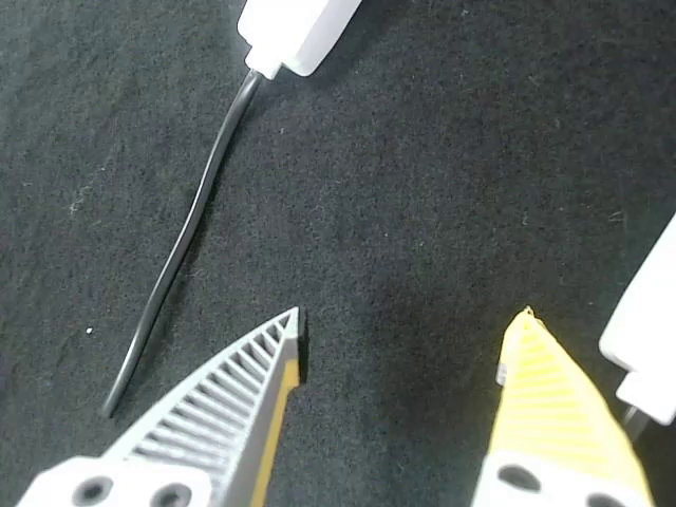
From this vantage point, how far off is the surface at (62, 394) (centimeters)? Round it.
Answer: 18cm.
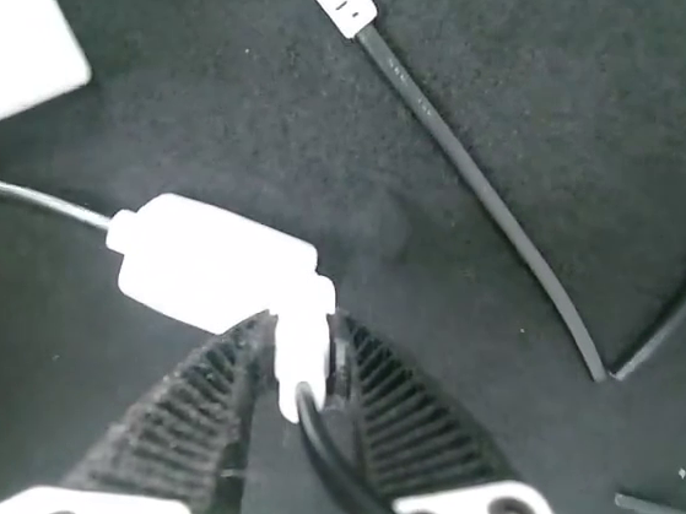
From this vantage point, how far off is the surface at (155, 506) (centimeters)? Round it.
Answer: 8cm.
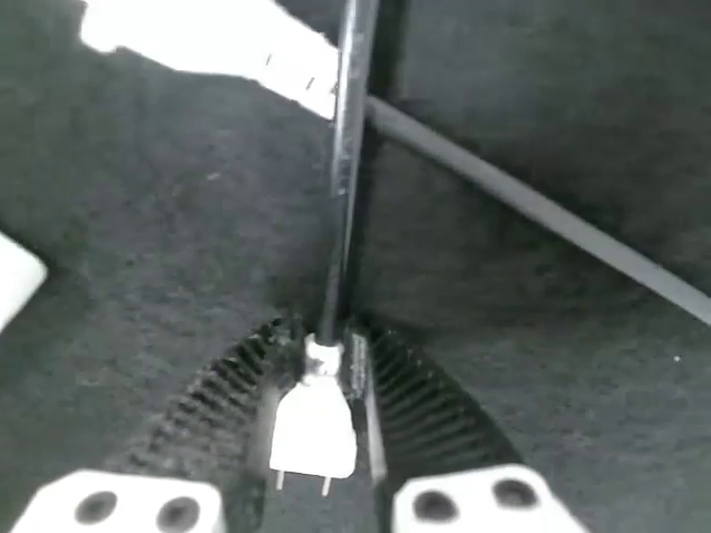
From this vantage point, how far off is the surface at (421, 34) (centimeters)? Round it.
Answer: 8cm.
